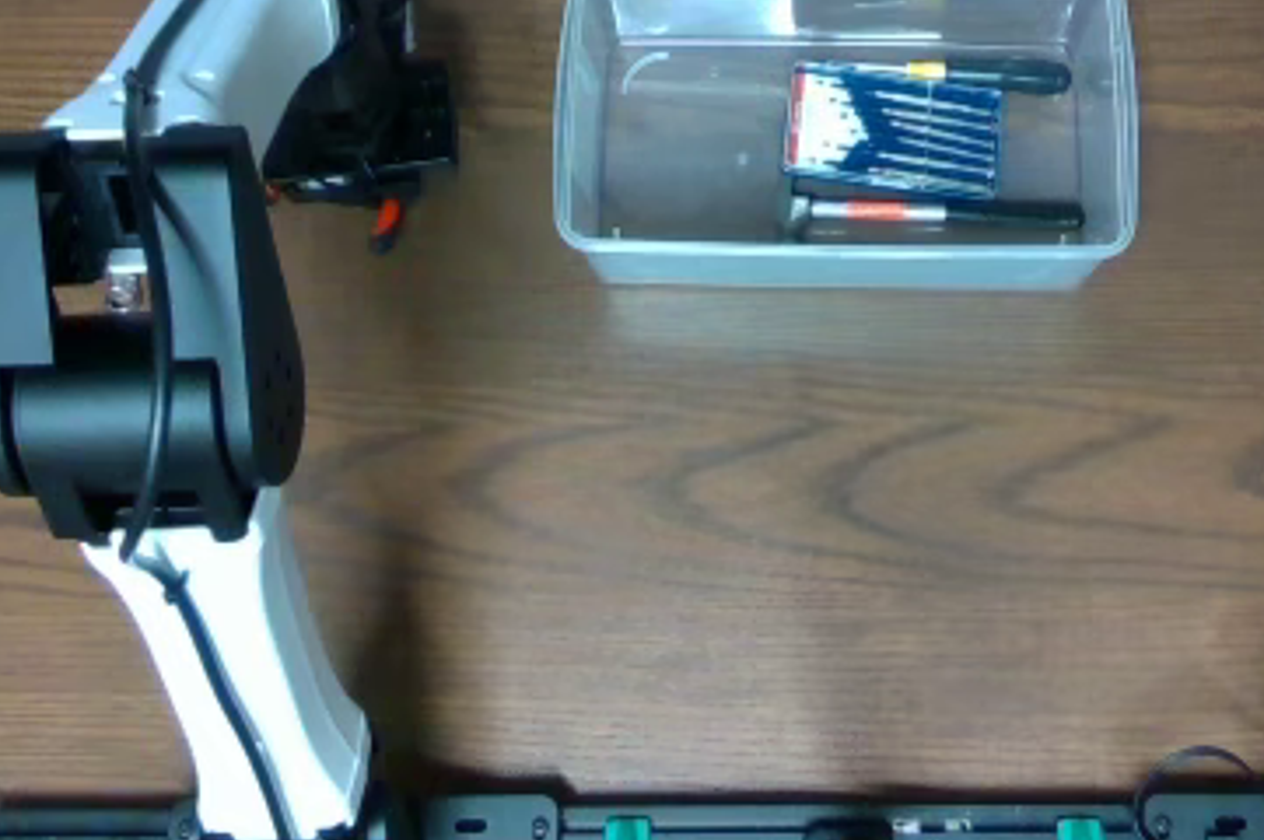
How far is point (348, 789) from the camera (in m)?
0.686
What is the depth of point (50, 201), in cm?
54.6
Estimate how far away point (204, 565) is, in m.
0.566
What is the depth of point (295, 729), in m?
0.642
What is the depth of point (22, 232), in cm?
51.6
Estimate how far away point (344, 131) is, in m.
0.820
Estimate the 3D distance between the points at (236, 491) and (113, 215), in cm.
10.4
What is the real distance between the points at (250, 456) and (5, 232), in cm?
10.6
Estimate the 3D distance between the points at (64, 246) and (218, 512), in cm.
10.8
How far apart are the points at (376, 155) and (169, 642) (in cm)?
32.4
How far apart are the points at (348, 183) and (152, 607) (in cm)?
32.6
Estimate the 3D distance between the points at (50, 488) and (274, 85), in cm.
18.1
